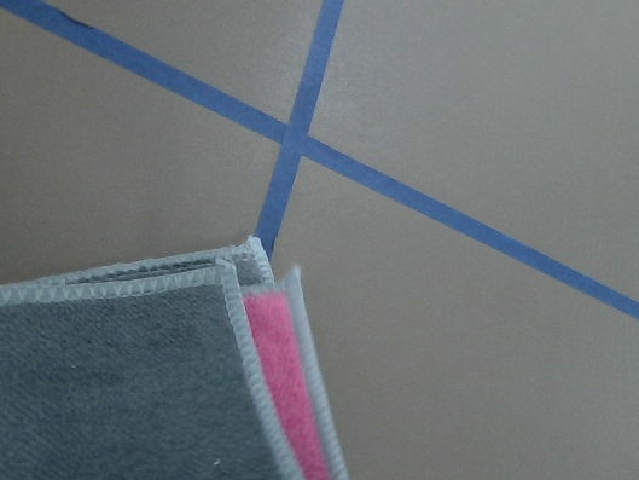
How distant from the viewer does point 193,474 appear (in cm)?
19.0

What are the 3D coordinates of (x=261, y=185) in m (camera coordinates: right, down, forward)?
(-0.024, -0.023, 0.233)

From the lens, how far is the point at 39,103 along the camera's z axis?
19.9 cm

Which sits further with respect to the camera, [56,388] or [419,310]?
[419,310]

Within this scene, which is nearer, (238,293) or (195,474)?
(195,474)

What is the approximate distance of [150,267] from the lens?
0.666ft

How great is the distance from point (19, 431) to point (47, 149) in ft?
0.312

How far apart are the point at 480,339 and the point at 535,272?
0.055 m

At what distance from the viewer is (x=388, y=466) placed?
23.3 centimetres

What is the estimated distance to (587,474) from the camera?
0.290 metres

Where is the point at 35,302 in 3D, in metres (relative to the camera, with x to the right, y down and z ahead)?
(-0.092, 0.020, 0.181)

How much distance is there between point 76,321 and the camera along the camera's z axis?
7.28 inches

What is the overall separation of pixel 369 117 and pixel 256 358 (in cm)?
12.7

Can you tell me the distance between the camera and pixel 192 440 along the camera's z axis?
0.631ft

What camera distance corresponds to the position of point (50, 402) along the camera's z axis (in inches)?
6.97

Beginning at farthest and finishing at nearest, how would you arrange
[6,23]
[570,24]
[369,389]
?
[570,24], [369,389], [6,23]

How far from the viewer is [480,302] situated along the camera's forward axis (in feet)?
0.910

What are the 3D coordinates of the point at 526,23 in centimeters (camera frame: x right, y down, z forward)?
(12.2, -12.8, 33.5)

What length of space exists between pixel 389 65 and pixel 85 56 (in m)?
0.142

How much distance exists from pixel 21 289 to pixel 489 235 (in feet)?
0.705

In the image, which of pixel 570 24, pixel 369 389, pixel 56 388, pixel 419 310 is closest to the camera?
pixel 56 388

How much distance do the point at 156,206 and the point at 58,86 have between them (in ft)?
0.180

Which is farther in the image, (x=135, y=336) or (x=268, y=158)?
(x=268, y=158)
